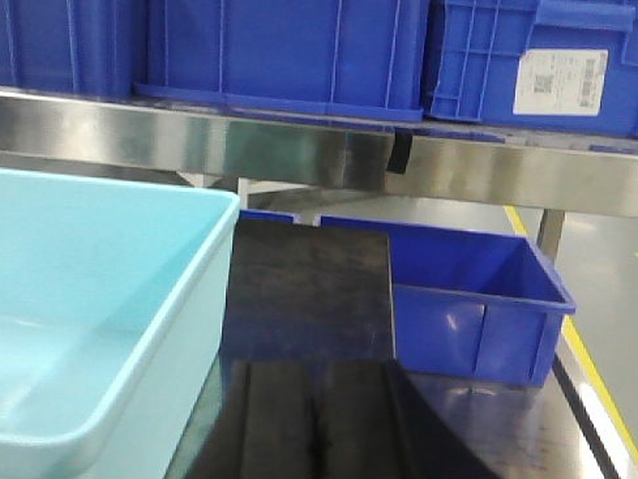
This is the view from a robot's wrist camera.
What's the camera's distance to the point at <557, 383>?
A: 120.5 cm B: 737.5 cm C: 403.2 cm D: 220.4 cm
A

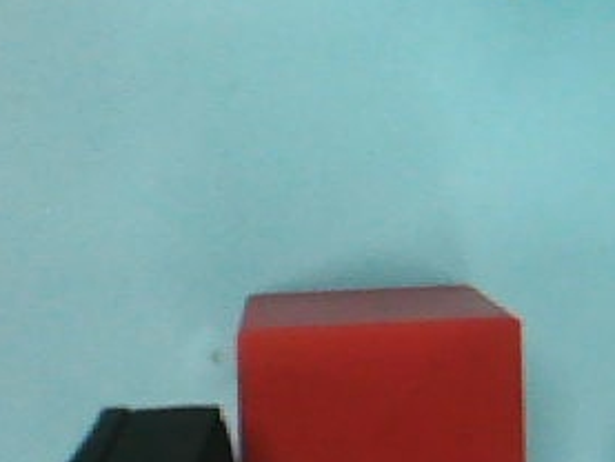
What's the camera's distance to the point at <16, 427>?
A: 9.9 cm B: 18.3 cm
B

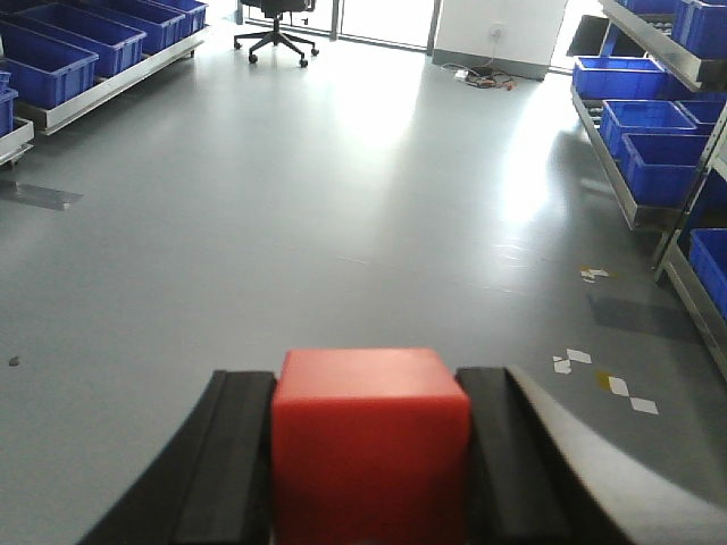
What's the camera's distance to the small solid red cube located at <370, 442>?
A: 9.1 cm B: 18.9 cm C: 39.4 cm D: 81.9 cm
A

